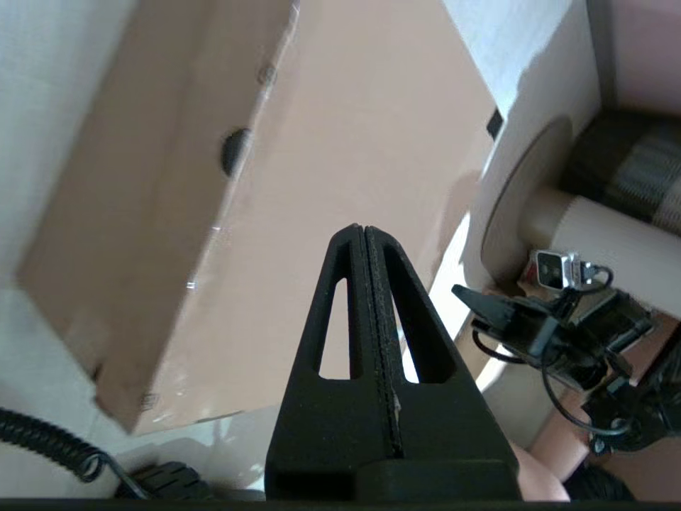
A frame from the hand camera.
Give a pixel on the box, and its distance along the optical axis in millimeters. <323, 142>, 251mm
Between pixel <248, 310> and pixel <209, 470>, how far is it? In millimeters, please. 451
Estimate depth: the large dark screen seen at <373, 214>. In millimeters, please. no large dark screen in view
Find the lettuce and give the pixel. not visible
